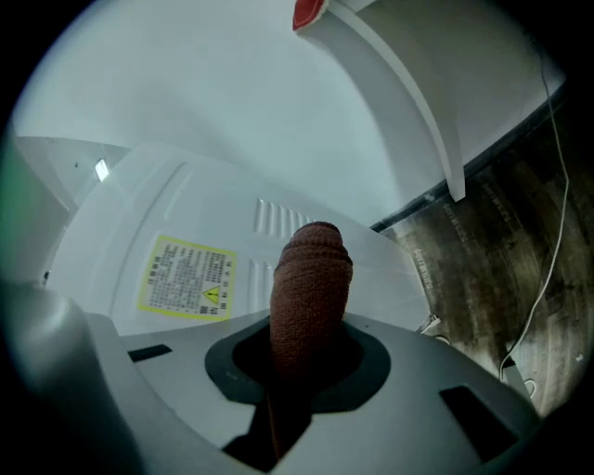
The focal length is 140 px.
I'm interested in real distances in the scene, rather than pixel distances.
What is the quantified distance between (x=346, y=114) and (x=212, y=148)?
32.4 cm

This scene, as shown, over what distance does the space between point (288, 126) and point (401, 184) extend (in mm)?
398

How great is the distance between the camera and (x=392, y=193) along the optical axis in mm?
436

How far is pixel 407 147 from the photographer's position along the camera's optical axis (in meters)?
0.284

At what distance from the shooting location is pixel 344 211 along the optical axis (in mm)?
525

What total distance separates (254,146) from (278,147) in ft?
0.191

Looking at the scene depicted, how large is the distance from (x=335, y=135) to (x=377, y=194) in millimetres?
262

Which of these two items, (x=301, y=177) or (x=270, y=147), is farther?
(x=301, y=177)

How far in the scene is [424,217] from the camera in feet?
1.641

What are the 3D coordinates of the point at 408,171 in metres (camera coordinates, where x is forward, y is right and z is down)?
(0.348, 0.342, -0.213)

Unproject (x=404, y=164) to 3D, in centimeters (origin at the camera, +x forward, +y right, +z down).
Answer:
(33.1, 31.2, -22.1)

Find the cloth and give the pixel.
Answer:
[313,278]

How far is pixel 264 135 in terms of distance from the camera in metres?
0.273

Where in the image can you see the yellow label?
[183,275]

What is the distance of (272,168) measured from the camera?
13.84 inches

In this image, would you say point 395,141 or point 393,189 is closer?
point 395,141

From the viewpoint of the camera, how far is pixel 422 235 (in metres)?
0.500

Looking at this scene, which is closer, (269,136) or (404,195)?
(269,136)

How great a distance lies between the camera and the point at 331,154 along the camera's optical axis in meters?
0.321
